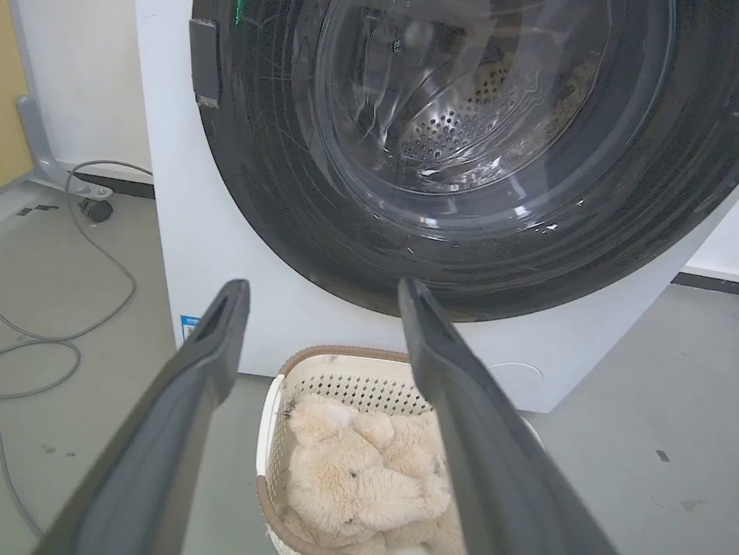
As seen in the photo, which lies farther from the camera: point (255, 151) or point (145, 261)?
Looks like point (145, 261).
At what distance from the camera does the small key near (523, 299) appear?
I can't tell, because I don't see any small key.
